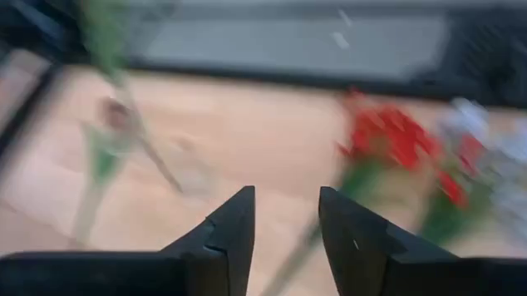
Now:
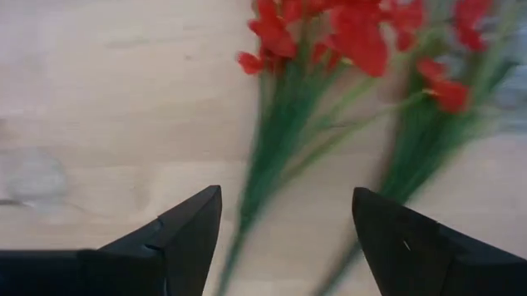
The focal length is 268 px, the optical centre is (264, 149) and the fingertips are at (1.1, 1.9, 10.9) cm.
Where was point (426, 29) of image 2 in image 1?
[445, 157]
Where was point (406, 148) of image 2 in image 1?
[426, 223]
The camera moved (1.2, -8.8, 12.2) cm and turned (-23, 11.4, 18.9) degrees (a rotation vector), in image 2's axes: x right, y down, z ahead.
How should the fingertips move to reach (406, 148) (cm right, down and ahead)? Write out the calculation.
Match in image 1: (426, 223)
Lens distortion: small
Without the rotation = (426, 223) rotated by (23, -11.4, -18.9) degrees = (358, 70)
Shift in y = 70 - 148 = -78 px
Pixels from centre = 70 - 149 = -79 px
Depth = (focal length * move down - pixels from centre * move ahead) / shift = (268 * (-8.8) - (-79) * 12.2) / (-78) = (-2358.4 - (-963.8)) / (-78) = -1394.6 / (-78) = 17.9 cm
Right of the camera = (x - centre x) * depth / focal length = (406 - 264) * 17.9 / 268 = 9.5 cm
Down from the camera = (y - centre y) * depth / focal length = (148 - 149) * 17.9 / 268 = -0.1 cm
Offset = (right, down, depth) - fingertips = (9.5, -0.1, 17.9) - (1.1, 1.9, 10.9) = (8.4, -2.0, 7.0) cm
Between the fingers? no
